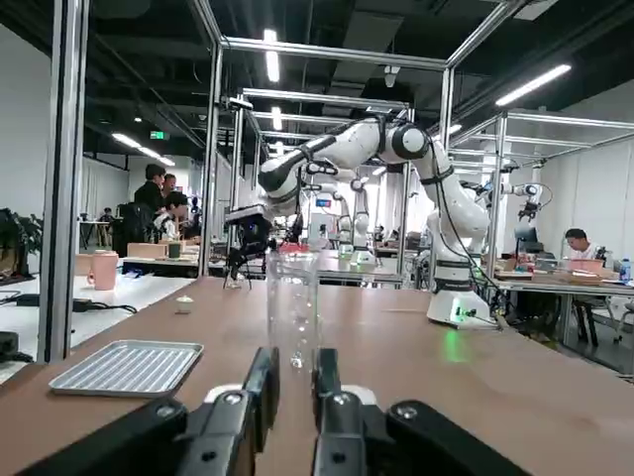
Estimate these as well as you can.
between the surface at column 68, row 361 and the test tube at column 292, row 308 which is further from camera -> the surface at column 68, row 361
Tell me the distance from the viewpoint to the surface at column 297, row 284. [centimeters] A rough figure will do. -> 14 centimeters
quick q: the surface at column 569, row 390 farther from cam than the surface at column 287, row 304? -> yes
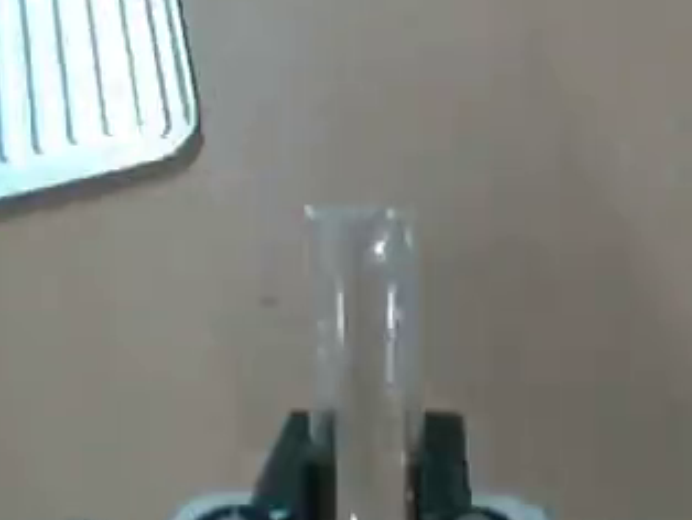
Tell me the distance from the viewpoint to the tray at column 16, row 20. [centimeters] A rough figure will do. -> 53 centimeters
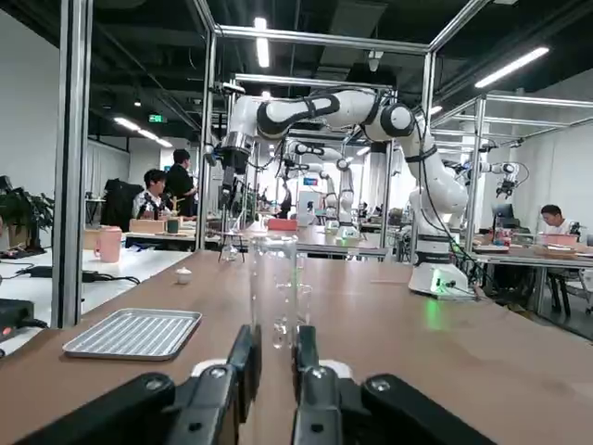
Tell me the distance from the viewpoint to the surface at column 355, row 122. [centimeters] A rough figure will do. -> 109 centimeters
